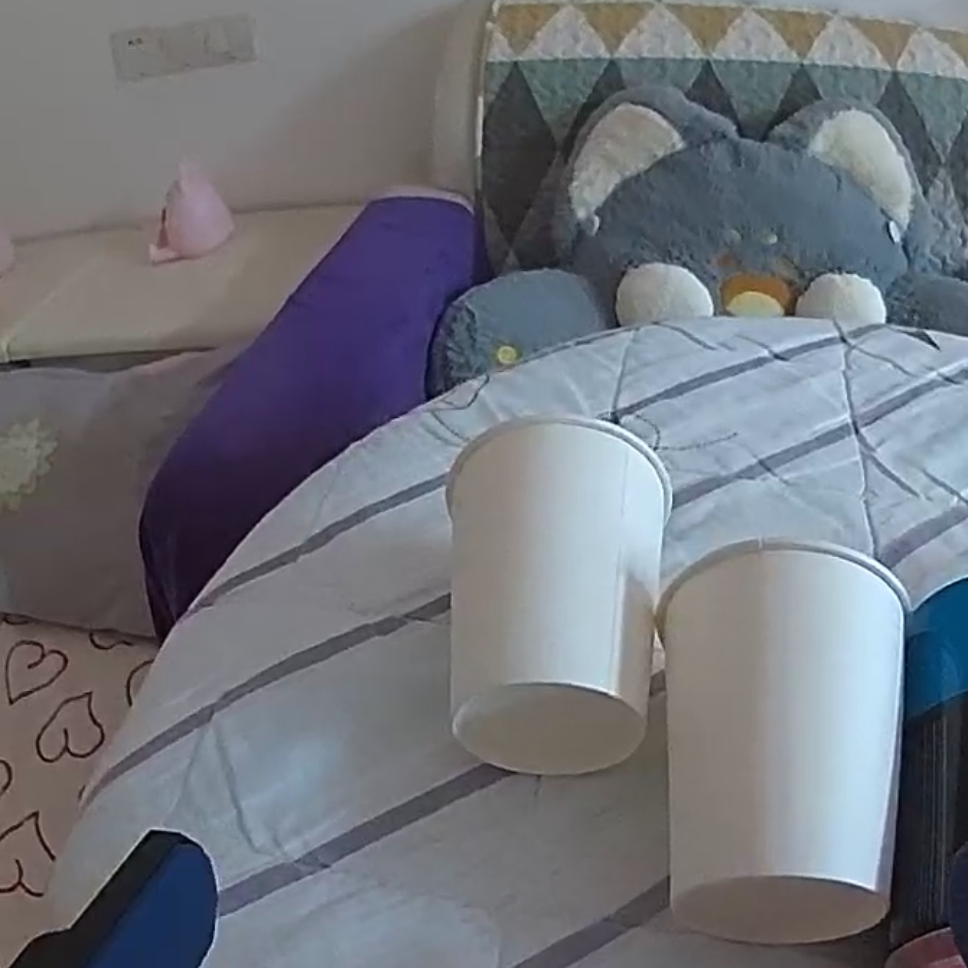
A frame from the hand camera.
Okay, and how long is the white paper cup located at column 560, row 508? roughly 10 cm
Does the white paper cup located at column 560, row 508 have a width larger than 3 cm? True or false? true
What is the depth value of the grey plush toy located at column 680, row 221? roughly 84 cm
From this vantage point, how far off is the white paper cup located at column 560, row 508? roughly 25 cm
